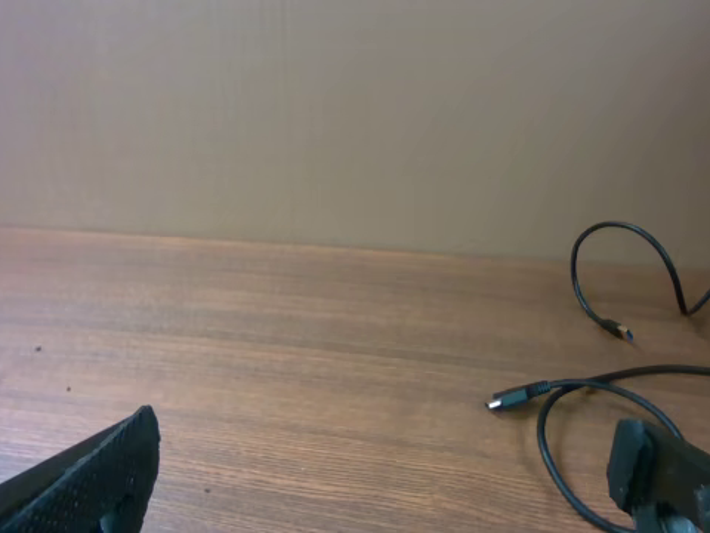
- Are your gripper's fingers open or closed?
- Open
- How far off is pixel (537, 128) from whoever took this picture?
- 21.3 in.
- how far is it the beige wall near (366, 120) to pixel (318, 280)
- 7.9 in.
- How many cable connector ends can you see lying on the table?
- Two
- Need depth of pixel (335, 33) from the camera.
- 21.5 in.
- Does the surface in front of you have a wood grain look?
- Yes, it does.
